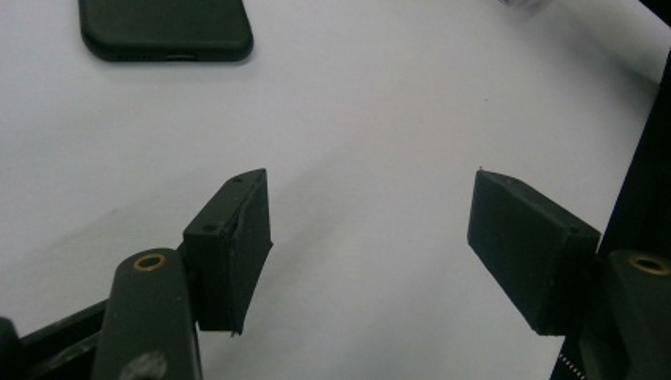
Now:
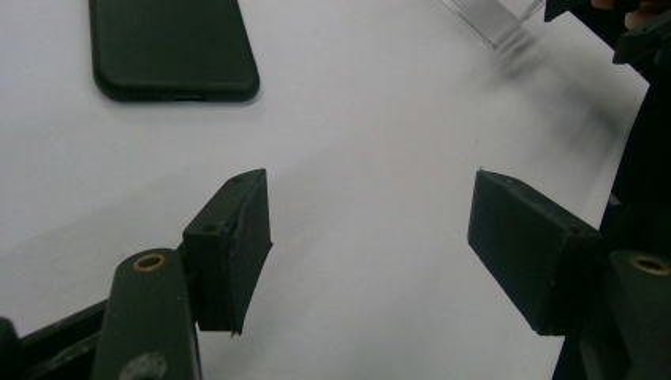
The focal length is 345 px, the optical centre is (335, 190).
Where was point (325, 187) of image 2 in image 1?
[323, 148]
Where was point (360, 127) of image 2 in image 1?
[360, 87]
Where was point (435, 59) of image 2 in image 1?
[443, 17]
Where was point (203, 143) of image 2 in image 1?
[195, 103]
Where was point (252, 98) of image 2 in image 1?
[246, 57]
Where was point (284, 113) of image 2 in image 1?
[280, 72]
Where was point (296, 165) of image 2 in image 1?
[293, 125]
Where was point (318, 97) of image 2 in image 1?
[317, 56]
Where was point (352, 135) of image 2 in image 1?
[352, 95]
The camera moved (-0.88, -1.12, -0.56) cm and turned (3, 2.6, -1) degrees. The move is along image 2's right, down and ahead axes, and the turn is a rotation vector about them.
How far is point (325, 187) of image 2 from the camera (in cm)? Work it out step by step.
Same point in image 1: (323, 148)
Lens distortion: small
With the camera's turn undone = (323, 148) rotated by (-3, -2.6, 1) degrees = (308, 166)
Parallax in y = 166 - 187 = -21 px
Pixels from centre = 166 - 190 = -24 px
Depth = (focal length * move down - pixels from centre * move ahead) / parallax = (345 * (-1.12) - (-24) * (-0.56)) / (-21) = (-386.4 - 13.44) / (-21) = -399.84 / (-21) = 19.0 cm
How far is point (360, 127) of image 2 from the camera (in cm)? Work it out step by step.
Same point in image 1: (360, 87)
Lens distortion: small
With the camera's turn undone = (360, 87) rotated by (-3, -2.6, 1) degrees = (346, 107)
Parallax in y = 107 - 127 = -20 px
Pixels from centre = 107 - 190 = -83 px
Depth = (focal length * move down - pixels from centre * move ahead) / parallax = (345 * (-1.12) - (-83) * (-0.56)) / (-20) = (-386.4 - 46.48) / (-20) = -432.88 / (-20) = 21.6 cm
